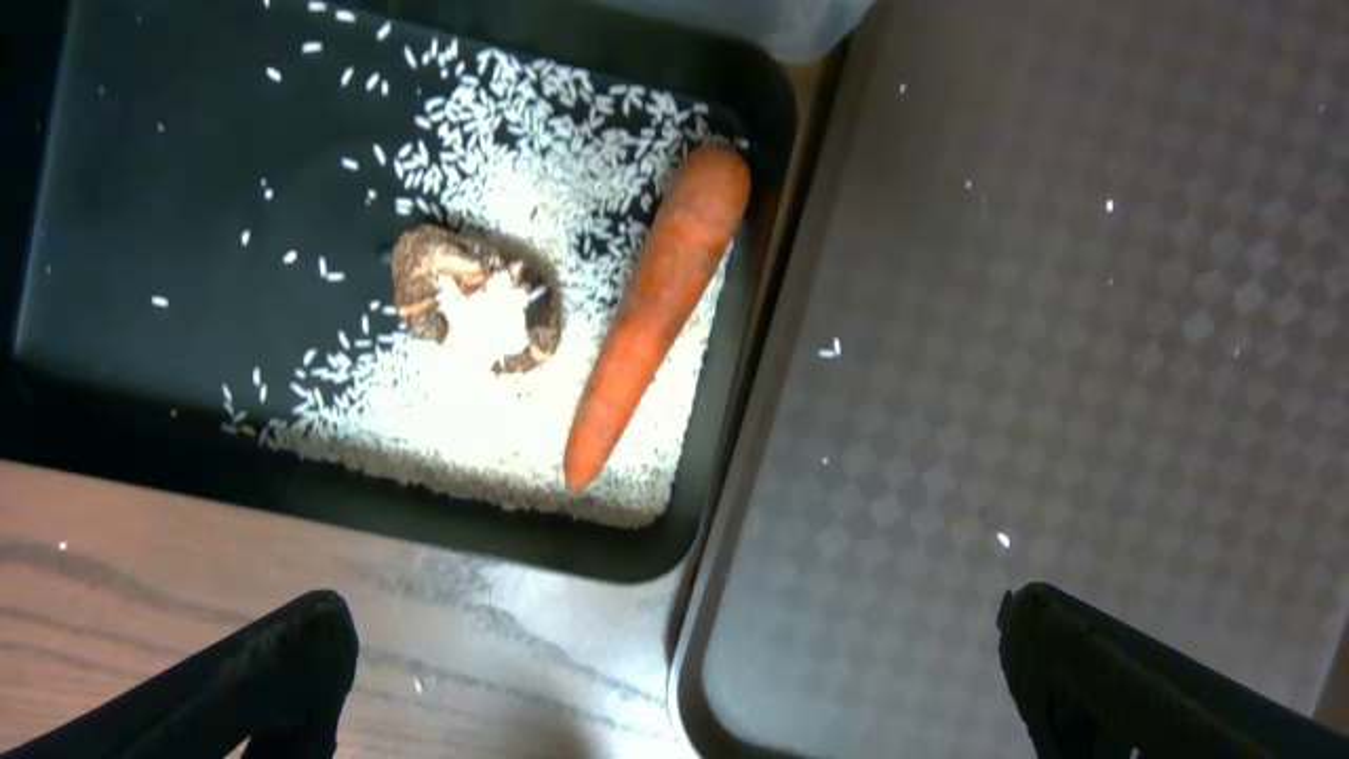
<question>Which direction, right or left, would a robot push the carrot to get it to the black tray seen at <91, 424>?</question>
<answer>Left.</answer>
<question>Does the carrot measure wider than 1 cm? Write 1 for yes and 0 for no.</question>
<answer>1</answer>
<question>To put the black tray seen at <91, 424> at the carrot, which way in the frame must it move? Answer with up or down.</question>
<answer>Up.</answer>
